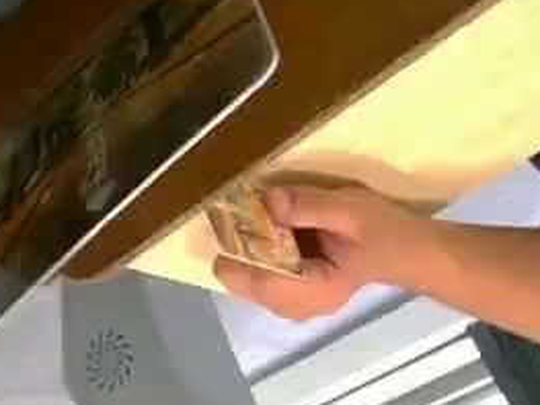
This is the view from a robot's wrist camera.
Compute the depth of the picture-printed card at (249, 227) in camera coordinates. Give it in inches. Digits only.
18.9

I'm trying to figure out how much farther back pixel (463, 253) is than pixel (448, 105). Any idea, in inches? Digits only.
3.4

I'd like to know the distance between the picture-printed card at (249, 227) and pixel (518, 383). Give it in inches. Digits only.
119.3

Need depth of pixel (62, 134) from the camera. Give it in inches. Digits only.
5.1

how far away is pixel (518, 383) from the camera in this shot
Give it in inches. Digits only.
130.9

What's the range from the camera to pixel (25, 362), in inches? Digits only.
101.6

